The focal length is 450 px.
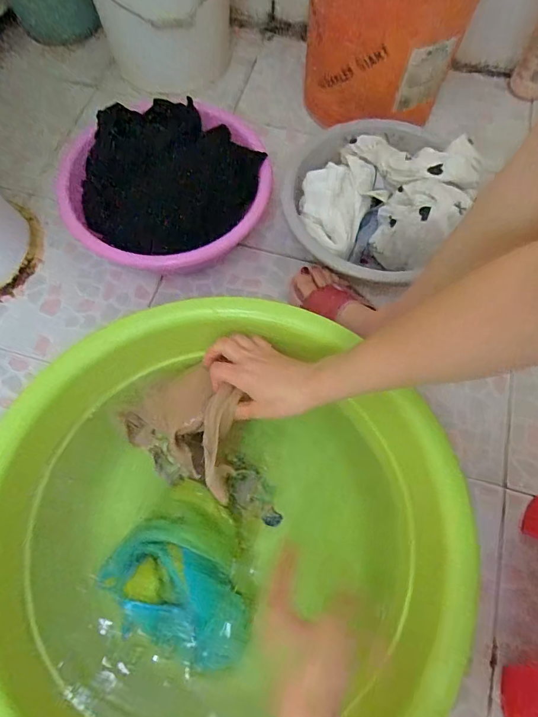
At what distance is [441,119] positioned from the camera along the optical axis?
0.903 metres

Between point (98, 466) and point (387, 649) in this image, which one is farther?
point (98, 466)

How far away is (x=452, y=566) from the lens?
46.8 cm

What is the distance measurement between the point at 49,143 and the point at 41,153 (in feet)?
0.082

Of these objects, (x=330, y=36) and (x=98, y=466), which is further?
(x=330, y=36)

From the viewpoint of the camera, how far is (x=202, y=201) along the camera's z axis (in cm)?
74.3

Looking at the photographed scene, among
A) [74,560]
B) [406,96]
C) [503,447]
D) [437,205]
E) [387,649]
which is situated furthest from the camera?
[406,96]

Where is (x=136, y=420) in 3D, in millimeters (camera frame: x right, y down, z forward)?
(-160, 75, 539)

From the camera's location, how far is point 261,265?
0.774m

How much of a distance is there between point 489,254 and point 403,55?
57.2cm

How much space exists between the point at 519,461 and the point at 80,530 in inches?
23.97

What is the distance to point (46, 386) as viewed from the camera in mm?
502

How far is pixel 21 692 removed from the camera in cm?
40.0

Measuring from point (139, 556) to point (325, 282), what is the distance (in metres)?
0.456

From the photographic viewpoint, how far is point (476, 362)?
13.48 inches

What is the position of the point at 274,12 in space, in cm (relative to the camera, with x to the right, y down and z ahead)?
(1.1, -73.2, 94.6)

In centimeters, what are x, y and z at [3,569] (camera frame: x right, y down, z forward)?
(-26.6, 21.1, 44.8)

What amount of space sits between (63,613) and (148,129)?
664mm

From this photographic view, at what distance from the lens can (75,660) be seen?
44.8 centimetres

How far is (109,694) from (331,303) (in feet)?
1.802

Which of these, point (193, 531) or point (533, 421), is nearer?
point (193, 531)

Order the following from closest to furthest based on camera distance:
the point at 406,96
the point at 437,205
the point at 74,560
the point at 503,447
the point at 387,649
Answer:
the point at 387,649, the point at 74,560, the point at 437,205, the point at 503,447, the point at 406,96

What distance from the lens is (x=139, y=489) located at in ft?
1.901
